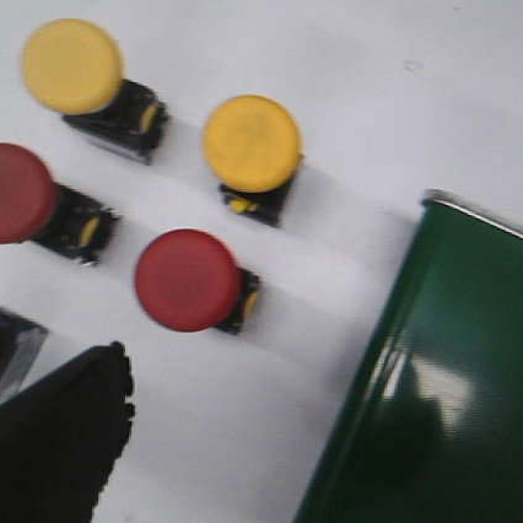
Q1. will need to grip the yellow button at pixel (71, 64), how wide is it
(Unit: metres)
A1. 0.036m

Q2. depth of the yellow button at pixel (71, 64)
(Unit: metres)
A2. 0.231m

